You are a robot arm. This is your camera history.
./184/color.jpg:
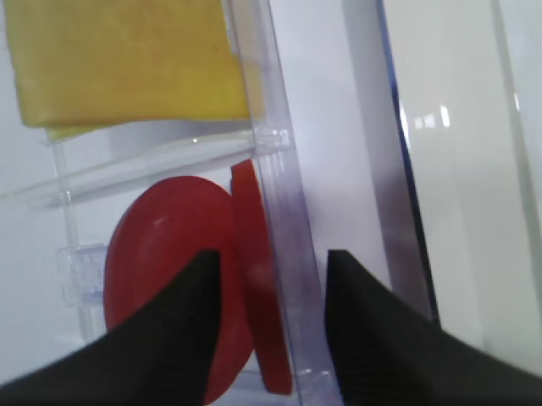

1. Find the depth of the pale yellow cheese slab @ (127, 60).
6.0 in
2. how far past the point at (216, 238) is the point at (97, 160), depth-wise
3.6 in
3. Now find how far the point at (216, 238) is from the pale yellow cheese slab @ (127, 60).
3.0 in
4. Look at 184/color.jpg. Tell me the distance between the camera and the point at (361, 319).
3.2 in
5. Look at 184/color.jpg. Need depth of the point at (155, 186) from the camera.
5.9 in
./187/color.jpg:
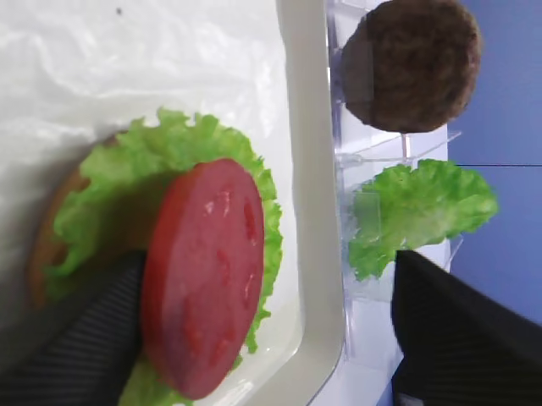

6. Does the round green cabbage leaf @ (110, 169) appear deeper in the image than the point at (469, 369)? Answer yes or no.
Yes
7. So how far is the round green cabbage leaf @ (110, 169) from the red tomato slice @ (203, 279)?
1.7 in
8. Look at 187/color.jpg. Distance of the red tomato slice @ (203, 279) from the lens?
4.9 in
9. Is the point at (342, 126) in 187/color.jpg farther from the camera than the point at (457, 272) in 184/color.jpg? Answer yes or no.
Yes
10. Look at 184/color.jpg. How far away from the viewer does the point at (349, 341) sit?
3.7 in
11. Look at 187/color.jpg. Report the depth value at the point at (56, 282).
4.6 in
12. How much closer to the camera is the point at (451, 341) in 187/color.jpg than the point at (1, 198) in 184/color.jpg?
9.7 in
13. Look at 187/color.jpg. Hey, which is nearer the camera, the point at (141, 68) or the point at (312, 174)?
The point at (141, 68)
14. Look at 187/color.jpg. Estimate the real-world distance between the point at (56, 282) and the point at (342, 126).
9.2 in
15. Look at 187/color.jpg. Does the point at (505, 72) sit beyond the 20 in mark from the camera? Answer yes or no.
Yes
